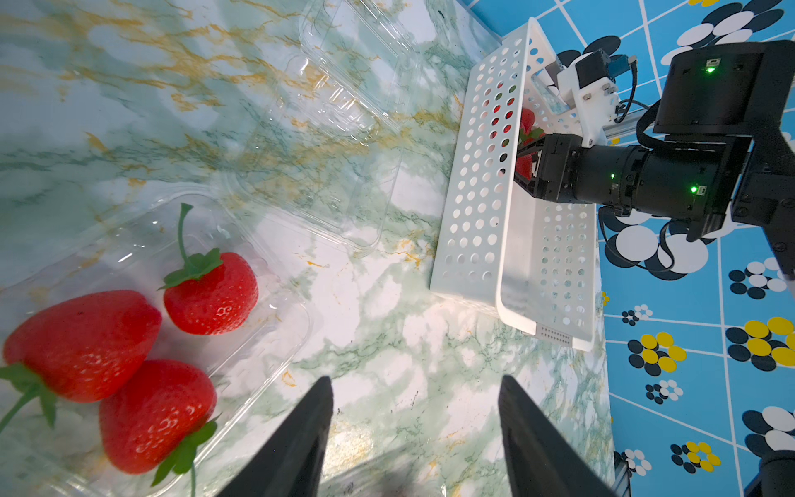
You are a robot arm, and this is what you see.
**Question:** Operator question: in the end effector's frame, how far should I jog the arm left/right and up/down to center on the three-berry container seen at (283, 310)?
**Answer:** 8.5 centimeters left, 3.8 centimeters down

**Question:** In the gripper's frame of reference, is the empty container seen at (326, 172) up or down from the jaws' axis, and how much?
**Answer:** 3.1 centimeters up

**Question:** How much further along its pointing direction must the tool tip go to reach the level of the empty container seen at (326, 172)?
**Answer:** approx. 14.9 centimeters

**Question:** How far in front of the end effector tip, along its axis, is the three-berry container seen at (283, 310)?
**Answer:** approx. 8.2 centimeters

